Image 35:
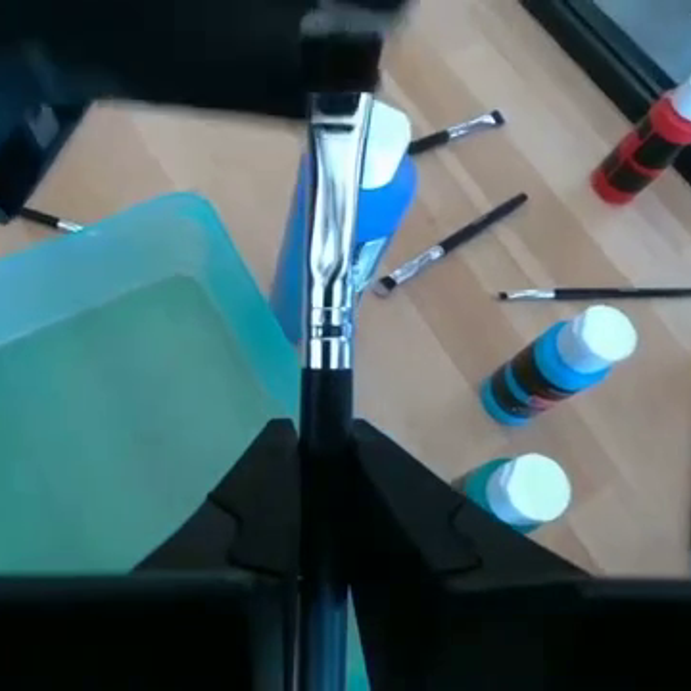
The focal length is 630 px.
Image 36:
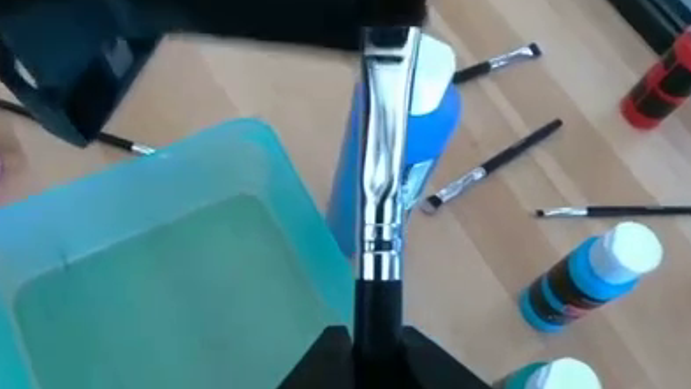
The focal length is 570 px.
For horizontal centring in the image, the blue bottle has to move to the left.
